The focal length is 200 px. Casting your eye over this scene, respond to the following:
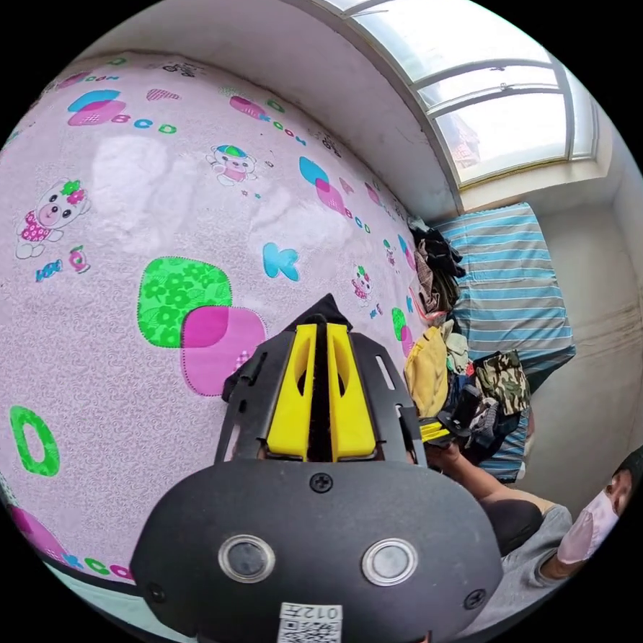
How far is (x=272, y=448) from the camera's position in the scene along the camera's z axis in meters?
0.06

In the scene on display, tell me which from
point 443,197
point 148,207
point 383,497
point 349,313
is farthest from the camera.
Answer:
point 443,197

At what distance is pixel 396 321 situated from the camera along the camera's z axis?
662 mm

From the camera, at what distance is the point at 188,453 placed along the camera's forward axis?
0.17m

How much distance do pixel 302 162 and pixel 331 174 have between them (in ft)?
0.47

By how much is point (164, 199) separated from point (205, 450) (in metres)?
0.35

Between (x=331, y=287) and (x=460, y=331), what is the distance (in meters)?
1.14

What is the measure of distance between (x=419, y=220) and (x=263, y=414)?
1463mm

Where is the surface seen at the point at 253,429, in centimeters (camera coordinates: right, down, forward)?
(-2.4, 3.8, 6.3)

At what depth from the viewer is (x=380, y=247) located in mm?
697

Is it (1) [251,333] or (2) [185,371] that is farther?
(1) [251,333]

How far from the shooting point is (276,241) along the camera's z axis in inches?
13.75

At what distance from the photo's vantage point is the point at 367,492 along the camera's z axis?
0.04 meters

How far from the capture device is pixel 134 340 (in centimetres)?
16.3

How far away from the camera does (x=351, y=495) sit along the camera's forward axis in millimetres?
42

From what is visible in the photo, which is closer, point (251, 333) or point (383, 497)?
point (383, 497)

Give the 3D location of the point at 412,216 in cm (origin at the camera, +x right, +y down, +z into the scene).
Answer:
(64.9, -74.4, 125.4)

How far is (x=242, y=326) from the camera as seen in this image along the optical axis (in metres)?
0.27

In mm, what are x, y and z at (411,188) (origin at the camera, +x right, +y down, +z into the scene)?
(574, -838, 1053)

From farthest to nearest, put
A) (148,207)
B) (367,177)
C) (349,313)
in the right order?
(367,177)
(349,313)
(148,207)

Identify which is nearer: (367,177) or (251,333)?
(251,333)

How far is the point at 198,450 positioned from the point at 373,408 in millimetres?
235

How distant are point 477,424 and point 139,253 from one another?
1.34 meters
